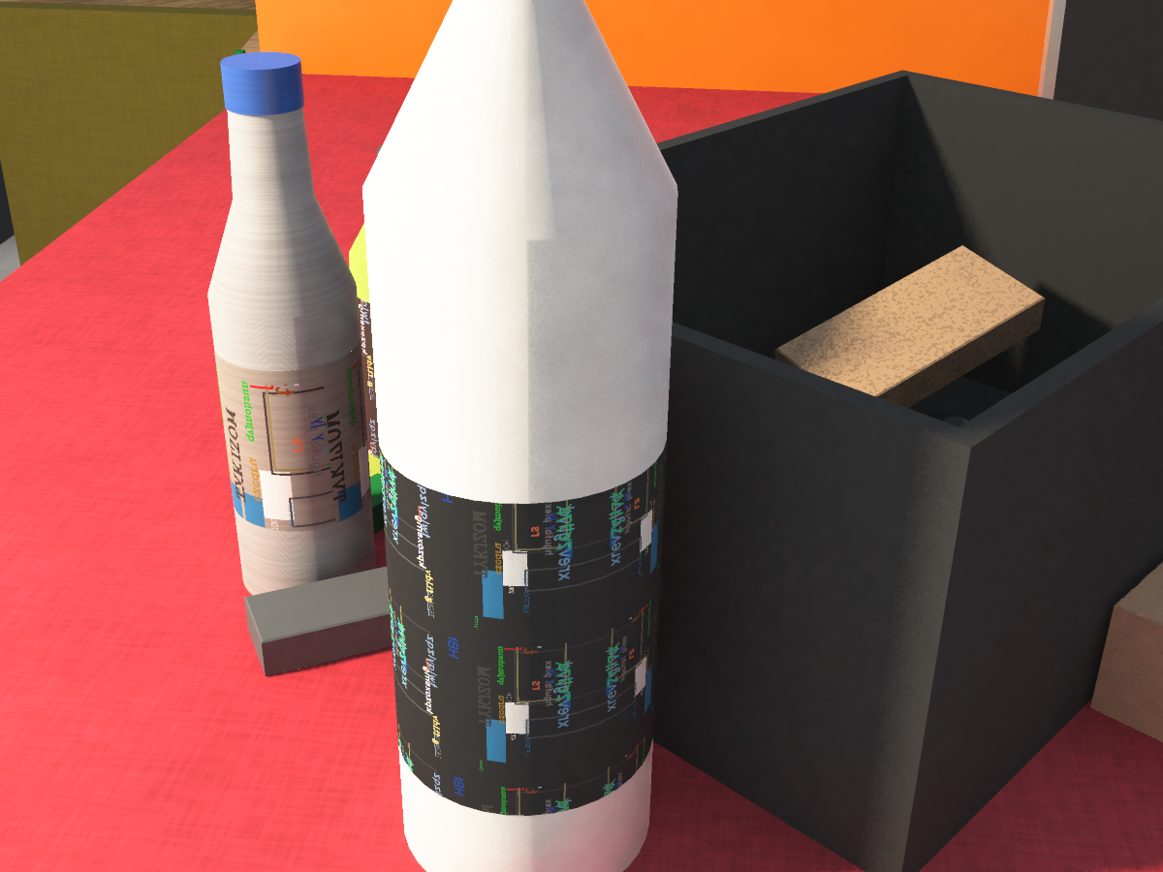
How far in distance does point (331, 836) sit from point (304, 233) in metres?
0.229

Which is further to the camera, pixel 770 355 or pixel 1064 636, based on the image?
pixel 770 355

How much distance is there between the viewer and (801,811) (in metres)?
0.484

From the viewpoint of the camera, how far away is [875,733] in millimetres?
447

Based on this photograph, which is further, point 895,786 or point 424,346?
point 895,786

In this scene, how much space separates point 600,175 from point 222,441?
440 mm

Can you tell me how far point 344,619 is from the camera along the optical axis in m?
0.568

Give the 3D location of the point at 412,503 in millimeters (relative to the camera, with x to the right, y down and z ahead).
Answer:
(-49, 19, 399)

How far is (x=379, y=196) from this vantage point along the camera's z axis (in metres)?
0.367

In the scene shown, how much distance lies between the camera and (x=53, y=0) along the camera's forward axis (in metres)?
3.917

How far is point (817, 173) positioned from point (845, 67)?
72.5 centimetres

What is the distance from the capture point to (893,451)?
1.325 feet

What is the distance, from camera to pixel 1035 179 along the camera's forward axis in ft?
2.438

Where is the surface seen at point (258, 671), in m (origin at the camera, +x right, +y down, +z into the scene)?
(-0.132, 0.097, 0.566)

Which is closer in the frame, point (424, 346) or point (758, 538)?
point (424, 346)

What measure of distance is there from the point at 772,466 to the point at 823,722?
0.091 m

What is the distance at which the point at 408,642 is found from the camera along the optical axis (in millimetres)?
428
